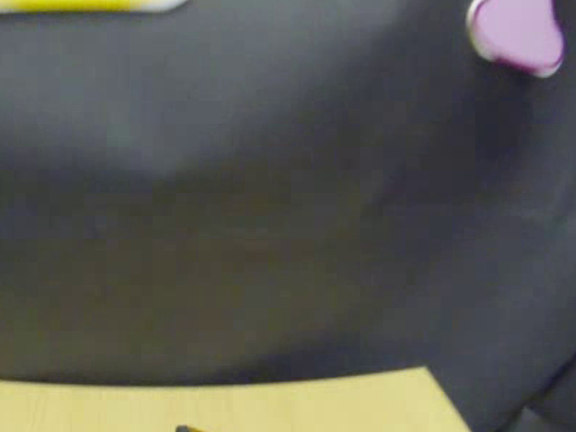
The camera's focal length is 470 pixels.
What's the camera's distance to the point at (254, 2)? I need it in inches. 10.9
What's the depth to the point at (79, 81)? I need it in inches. 10.1
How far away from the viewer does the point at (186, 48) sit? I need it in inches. 10.8
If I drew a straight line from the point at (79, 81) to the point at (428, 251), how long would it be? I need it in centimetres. 33.0
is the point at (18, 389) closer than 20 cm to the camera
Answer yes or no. no
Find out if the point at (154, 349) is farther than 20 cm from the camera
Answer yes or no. yes
